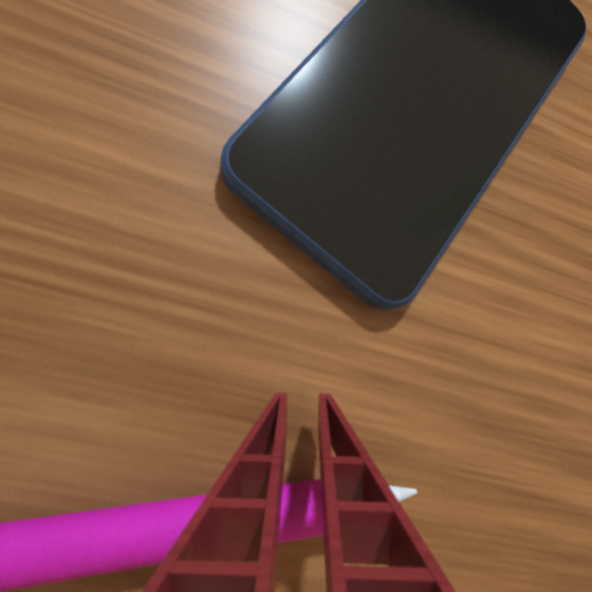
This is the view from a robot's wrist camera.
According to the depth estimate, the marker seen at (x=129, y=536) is 0.074 meters from the camera.
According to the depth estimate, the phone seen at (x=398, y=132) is 0.105 meters from the camera.
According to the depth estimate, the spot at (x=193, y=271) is 0.095 meters from the camera.
